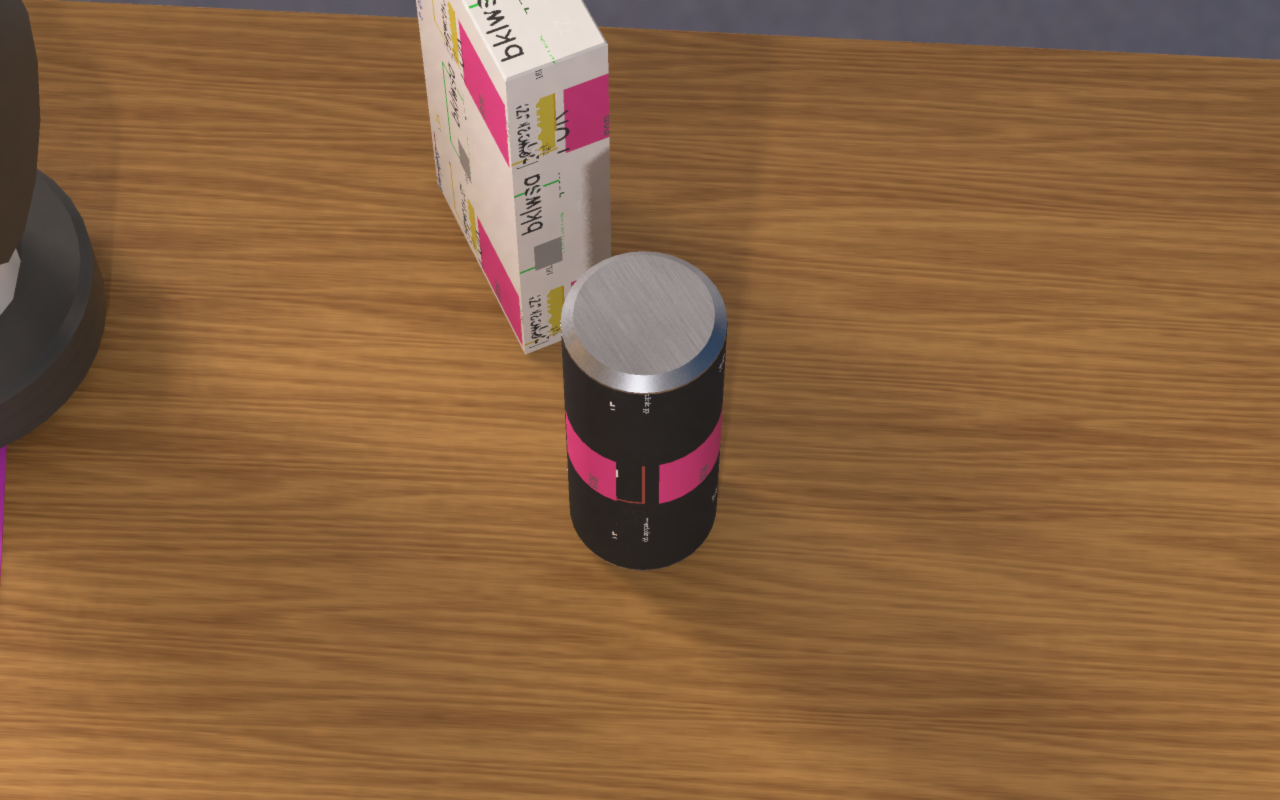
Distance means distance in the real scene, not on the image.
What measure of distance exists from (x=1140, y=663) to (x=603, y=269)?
0.243 m

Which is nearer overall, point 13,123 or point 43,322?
point 13,123

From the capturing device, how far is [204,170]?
39.46 inches

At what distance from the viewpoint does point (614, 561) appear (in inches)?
35.79

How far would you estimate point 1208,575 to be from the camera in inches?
36.02

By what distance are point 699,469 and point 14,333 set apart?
257 millimetres

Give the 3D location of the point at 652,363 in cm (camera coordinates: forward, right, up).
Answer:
(80.3, 0.4, 1.1)

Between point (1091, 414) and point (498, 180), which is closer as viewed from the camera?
point (498, 180)

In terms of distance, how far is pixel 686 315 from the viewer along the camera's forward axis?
2.662 ft

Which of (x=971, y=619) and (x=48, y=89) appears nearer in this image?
(x=971, y=619)

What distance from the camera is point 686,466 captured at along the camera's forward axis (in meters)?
0.852

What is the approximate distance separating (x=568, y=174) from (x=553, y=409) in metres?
0.111

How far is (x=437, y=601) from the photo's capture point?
909 millimetres

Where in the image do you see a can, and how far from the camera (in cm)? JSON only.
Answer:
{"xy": [643, 407], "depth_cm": 81.0}

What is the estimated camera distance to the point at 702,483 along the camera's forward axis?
873mm

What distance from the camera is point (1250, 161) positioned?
1.005m

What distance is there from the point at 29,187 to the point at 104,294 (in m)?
0.085

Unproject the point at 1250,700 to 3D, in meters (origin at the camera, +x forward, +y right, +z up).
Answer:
(0.891, 0.212, -0.104)
